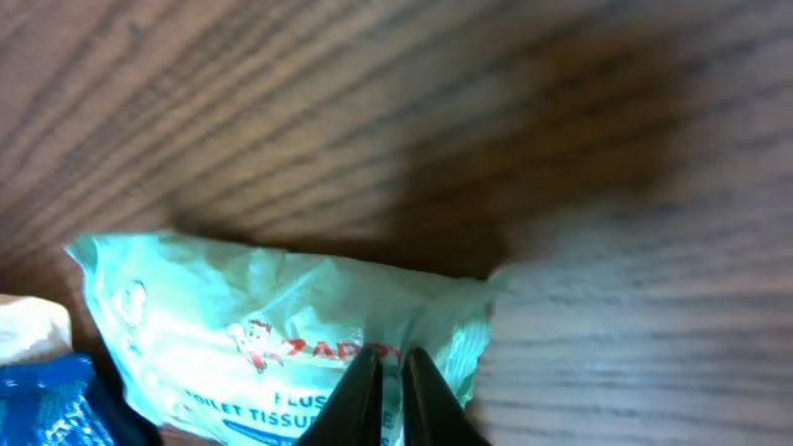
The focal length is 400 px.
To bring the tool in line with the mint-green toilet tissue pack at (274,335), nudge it left.
